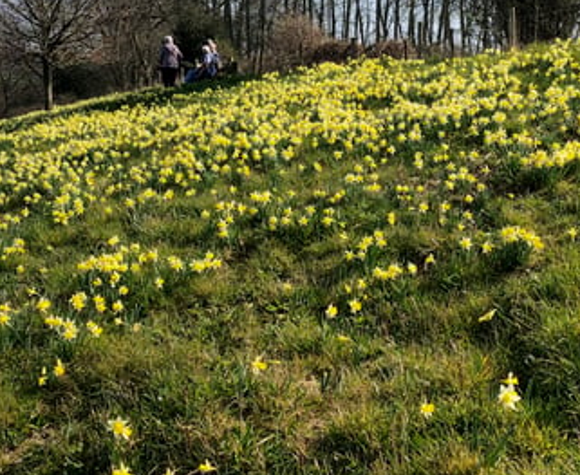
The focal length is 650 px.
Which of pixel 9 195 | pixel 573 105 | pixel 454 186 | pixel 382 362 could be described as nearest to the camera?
pixel 382 362

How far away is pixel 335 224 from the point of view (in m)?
4.70

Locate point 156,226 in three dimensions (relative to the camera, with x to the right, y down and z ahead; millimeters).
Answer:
(-1069, -102, 5364)

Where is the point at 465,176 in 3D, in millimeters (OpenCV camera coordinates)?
(1332, -468, 4850)

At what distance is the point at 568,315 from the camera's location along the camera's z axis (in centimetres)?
303

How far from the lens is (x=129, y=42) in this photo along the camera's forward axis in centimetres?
3946

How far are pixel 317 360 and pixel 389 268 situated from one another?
825 millimetres

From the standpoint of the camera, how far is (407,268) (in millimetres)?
3989

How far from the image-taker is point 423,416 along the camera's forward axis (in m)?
2.75

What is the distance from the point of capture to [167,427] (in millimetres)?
3052

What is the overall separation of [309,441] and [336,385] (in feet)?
1.21

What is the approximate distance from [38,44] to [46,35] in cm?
55

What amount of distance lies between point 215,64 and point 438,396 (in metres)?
18.5

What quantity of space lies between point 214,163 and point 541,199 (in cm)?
327

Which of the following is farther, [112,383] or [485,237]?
[485,237]

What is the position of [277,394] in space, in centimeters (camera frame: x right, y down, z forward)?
(-5, 71, 311)

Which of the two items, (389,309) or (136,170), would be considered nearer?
(389,309)

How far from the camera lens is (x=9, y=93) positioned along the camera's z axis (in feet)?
166

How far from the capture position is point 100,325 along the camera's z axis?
3.99 meters

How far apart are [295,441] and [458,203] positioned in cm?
242

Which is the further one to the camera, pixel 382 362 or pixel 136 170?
pixel 136 170

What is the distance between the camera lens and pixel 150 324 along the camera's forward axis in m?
4.01

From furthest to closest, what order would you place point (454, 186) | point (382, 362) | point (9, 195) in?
1. point (9, 195)
2. point (454, 186)
3. point (382, 362)
